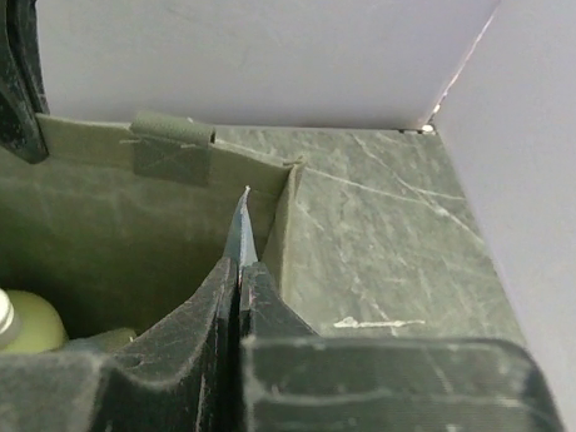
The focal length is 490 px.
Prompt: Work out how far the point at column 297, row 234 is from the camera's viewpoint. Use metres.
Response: 0.582 m

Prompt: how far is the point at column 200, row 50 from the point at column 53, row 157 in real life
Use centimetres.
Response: 36.9 cm

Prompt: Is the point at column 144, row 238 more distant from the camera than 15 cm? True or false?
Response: true

